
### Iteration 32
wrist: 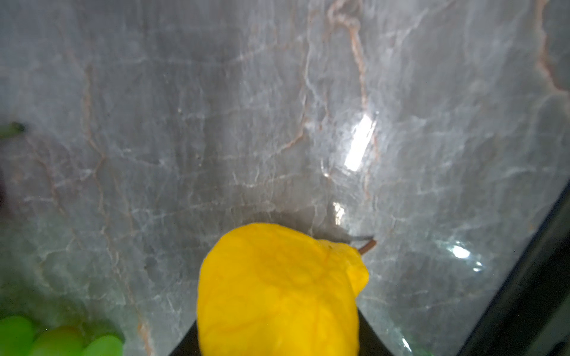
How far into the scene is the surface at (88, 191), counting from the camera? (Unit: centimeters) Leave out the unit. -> 8.4
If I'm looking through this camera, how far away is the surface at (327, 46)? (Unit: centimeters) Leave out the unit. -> 6.9

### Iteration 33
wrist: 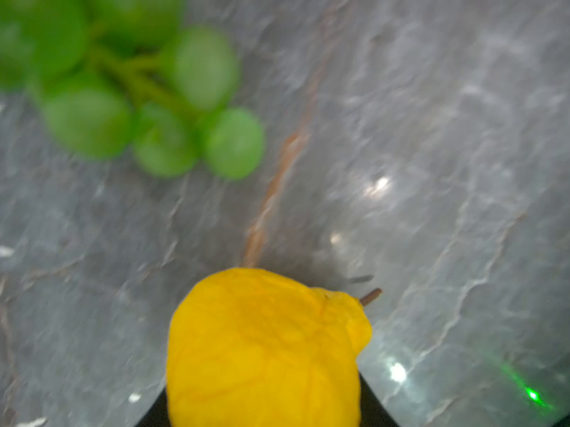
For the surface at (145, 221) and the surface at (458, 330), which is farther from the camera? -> surface at (458, 330)
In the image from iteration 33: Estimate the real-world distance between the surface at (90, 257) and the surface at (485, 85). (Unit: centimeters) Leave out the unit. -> 14.6
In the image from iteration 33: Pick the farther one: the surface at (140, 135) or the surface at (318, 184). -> surface at (318, 184)
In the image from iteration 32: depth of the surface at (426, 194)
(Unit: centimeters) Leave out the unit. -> 8.3
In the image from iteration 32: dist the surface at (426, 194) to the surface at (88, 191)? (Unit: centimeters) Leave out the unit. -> 14.1
